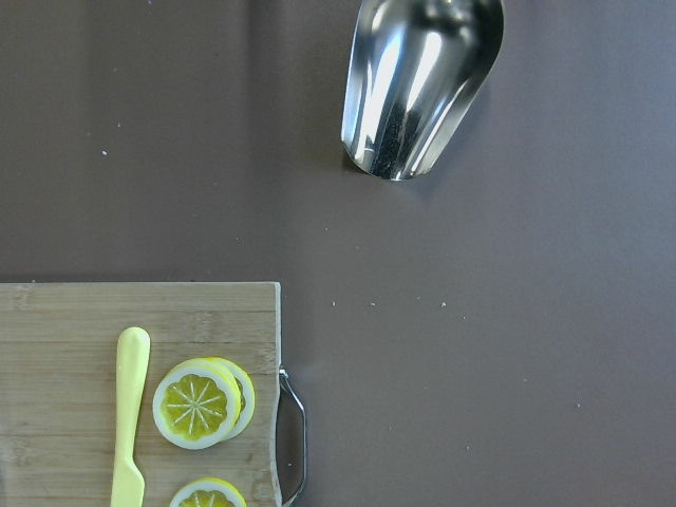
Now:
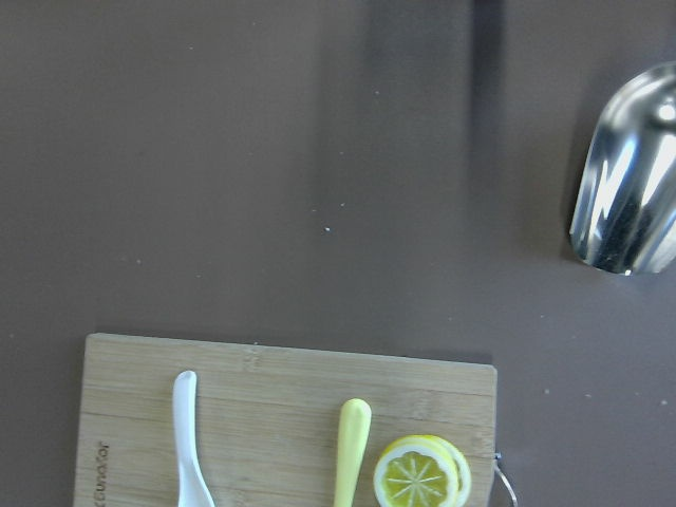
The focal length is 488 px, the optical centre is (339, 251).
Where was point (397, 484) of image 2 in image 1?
[177, 409]
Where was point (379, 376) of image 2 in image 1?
[159, 302]
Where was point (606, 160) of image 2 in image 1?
[370, 60]
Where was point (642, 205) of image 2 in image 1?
[409, 106]
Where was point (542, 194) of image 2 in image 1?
[322, 104]
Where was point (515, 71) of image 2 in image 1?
out of view
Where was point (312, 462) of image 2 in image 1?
[93, 397]
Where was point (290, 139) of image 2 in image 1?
[58, 57]
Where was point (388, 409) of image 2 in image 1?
[169, 335]
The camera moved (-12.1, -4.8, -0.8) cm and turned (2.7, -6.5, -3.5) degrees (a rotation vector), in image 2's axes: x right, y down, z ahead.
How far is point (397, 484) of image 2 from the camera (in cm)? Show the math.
In image 1: (177, 409)
Lens distortion: small
Corrected for the turn = (177, 409) rotated by (-2.7, 6.5, 3.5) degrees = (225, 421)
Parallax in x = 225 - 397 = -172 px
Pixels from centre = 225 - 339 = -114 px
Depth = (focal length · move right - pixels from centre · move ahead) / parallax = (488 · (-12.1) - (-114) · (-0.8)) / (-172) = (-5904.8 - 91.2) / (-172) = -5996 / (-172) = 34.9 cm
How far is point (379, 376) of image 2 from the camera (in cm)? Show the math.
In image 1: (159, 302)
Lens distortion: small
Corrected for the turn = (159, 302) rotated by (-2.7, 6.5, 3.5) degrees = (215, 314)
Parallax in x = 215 - 379 = -164 px
Pixels from centre = 215 - 339 = -124 px
Depth = (focal length · move right - pixels from centre · move ahead) / parallax = (488 · (-12.1) - (-124) · (-0.8)) / (-164) = (-5904.8 - 99.2) / (-164) = -6004 / (-164) = 36.6 cm
